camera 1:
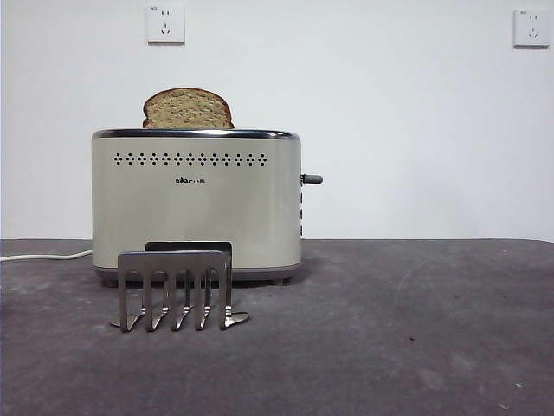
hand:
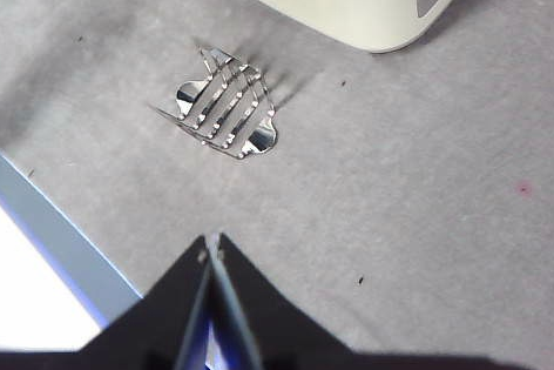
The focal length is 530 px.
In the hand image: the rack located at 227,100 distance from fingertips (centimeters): 37.3
